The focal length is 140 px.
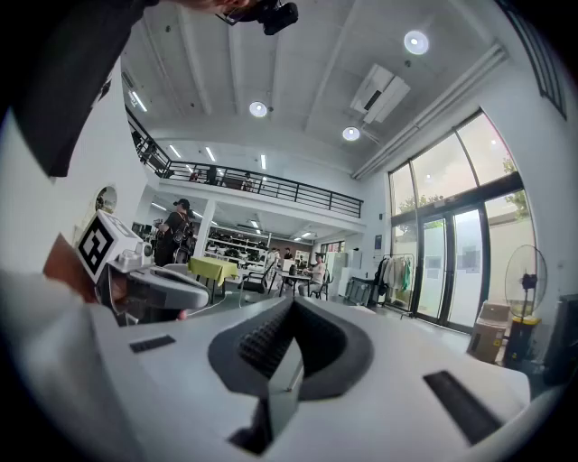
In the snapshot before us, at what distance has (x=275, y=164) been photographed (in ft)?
21.511

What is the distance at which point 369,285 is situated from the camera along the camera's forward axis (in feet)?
11.231

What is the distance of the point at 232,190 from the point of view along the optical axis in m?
4.263

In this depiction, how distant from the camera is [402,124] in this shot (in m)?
2.910

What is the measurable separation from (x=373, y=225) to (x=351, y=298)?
262.7cm

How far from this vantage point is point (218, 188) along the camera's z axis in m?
4.203

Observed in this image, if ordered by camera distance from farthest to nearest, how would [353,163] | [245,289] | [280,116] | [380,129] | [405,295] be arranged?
[353,163] > [280,116] > [380,129] > [405,295] > [245,289]

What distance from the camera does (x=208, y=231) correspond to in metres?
4.113

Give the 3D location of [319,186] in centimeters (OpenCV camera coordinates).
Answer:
(103.9, -175.2, 529.6)

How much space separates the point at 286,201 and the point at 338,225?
199.8 centimetres

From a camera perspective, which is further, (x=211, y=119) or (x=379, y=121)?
(x=211, y=119)

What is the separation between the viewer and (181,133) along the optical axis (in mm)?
4569

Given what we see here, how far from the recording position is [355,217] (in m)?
5.245

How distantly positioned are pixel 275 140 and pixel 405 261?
244.90 inches

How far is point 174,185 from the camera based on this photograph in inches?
157.29

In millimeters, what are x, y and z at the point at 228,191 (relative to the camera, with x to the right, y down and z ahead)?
(-2200, -1279, 4234)

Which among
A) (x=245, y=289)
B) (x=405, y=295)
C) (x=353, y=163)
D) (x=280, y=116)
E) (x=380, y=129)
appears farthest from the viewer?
(x=353, y=163)

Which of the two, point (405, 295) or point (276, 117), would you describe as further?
point (276, 117)

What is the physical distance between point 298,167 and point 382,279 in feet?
16.634

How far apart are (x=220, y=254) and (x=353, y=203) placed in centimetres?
526.5

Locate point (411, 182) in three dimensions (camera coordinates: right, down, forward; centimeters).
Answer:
(370.5, -148.1, 336.6)

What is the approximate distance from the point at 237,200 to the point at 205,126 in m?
4.337

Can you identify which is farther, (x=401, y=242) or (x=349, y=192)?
(x=349, y=192)
